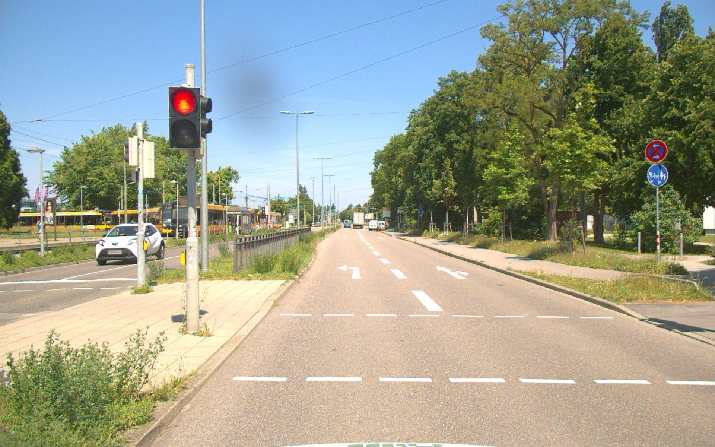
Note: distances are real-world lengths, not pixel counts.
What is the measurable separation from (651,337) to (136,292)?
9491mm

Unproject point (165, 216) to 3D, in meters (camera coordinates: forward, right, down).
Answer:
(65.70, -21.61, -0.38)

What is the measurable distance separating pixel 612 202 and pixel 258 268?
76.5ft

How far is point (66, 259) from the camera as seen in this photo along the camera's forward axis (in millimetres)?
23524

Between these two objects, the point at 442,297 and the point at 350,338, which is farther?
the point at 442,297

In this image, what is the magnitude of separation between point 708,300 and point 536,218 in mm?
33343

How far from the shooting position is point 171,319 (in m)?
8.81

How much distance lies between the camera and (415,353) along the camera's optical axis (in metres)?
7.02

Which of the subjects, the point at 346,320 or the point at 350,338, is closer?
the point at 350,338

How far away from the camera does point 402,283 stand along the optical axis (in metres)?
14.9

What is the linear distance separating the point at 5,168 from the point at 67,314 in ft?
218

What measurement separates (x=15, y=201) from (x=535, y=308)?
3175 inches

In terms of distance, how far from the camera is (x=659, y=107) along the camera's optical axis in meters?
30.2

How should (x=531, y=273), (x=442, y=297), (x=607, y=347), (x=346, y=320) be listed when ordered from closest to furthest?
(x=607, y=347)
(x=346, y=320)
(x=442, y=297)
(x=531, y=273)

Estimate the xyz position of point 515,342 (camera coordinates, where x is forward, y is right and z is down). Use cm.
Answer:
(774, 197, 150)

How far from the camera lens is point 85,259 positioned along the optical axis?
25.0 meters

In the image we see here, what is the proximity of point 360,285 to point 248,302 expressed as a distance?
4.27 m

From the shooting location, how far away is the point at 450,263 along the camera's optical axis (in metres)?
22.4

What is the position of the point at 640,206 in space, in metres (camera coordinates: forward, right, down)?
(30.86, 14.22, -0.66)

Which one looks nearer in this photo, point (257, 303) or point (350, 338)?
point (350, 338)

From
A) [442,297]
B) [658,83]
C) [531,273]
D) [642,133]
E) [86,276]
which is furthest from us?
[642,133]

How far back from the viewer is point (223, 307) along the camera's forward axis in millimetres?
10087

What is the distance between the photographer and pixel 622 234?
103 feet
